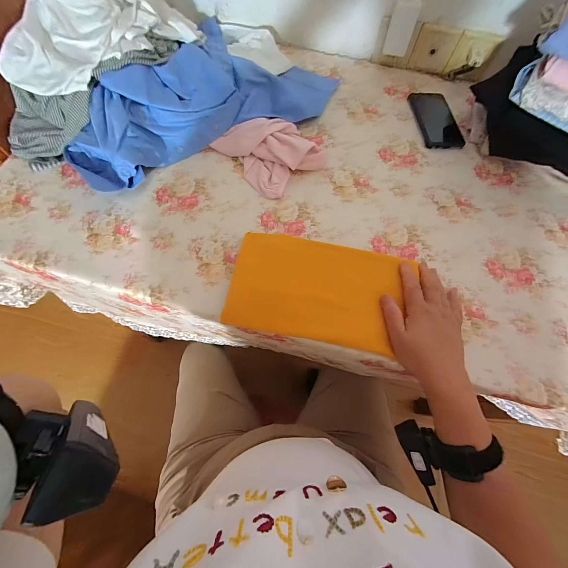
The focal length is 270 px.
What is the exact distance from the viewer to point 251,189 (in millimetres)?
469

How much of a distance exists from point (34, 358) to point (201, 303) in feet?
4.352

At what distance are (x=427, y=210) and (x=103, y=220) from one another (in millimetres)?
550

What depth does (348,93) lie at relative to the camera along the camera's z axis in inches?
23.25

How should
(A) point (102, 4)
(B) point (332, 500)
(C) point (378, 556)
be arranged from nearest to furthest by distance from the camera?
(C) point (378, 556), (B) point (332, 500), (A) point (102, 4)

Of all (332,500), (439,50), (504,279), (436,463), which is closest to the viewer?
(332,500)

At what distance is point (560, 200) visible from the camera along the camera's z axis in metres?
0.505

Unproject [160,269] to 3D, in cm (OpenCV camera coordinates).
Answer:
(-19.0, -2.2, 41.0)

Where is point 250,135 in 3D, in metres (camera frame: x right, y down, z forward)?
(-0.061, -0.269, 0.485)

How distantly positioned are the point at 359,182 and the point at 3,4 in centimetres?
67.3

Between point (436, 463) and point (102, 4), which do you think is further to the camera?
point (102, 4)

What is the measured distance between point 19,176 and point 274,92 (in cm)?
48.0

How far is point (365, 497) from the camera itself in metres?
0.239

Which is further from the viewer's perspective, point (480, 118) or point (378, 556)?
point (480, 118)

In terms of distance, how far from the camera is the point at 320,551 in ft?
0.667

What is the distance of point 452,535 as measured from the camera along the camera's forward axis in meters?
0.222

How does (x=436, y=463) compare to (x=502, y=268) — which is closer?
(x=436, y=463)

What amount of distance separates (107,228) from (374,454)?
0.616 m

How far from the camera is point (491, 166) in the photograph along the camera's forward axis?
20.81 inches

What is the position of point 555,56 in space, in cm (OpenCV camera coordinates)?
(38.2, -32.0, 37.6)

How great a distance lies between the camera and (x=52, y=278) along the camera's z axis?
425 millimetres

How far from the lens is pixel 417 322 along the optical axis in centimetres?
34.7

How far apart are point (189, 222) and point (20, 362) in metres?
1.335
